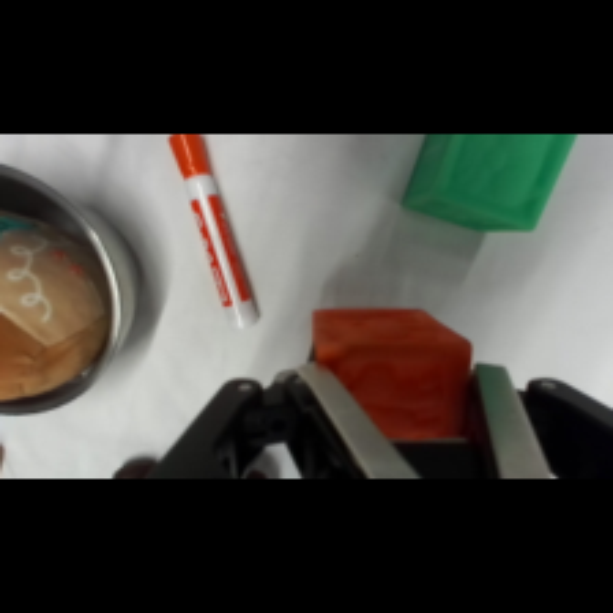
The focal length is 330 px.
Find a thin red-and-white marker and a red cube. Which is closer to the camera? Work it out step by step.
Thin red-and-white marker: at (214, 225), depth ≈ 19.7 cm
Red cube: at (395, 368), depth ≈ 11.8 cm
Depths: 11.8 < 19.7
Closer to the camera: red cube
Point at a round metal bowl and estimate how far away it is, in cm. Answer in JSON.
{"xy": [116, 275], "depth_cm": 17.3}
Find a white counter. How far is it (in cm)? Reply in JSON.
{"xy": [316, 220], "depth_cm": 21.1}
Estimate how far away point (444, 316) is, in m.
0.225
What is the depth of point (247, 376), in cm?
23.4
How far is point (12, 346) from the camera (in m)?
0.145
